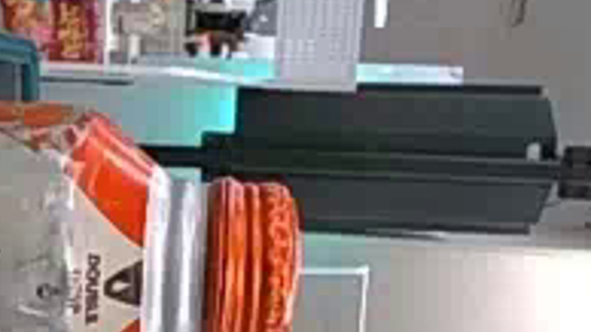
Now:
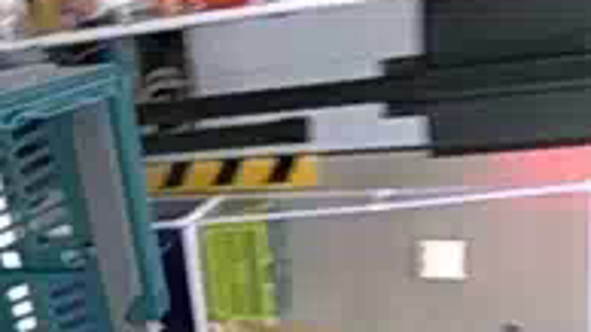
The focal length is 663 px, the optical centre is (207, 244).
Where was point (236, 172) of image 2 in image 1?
hidden
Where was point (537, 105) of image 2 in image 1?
[323, 189]
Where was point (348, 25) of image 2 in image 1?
[171, 110]
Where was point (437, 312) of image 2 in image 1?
out of view
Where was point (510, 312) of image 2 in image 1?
out of view
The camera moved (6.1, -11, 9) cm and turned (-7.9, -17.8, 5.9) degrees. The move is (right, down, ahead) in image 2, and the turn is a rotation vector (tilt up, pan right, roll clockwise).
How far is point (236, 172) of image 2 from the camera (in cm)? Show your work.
Match in image 1: hidden, so can't triangulate
Depth: about 225.0 cm
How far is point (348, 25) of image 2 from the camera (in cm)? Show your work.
Match in image 1: (171, 110)
Lens distortion: small
Without the rotation = (171, 110) rotated by (7.9, 17.8, -5.9) degrees = (364, -1)
Parallax in y = -1 - 25 = -26 px
Pixels from centre = -1 - 244 = -245 px
Depth = (focal length * move down - pixels from centre * move ahead) / parallax = (663 * (-11) - (-245) * 9) / (-26) = (-7293 - (-2205)) / (-26) = -5088 / (-26) = 195.7 cm
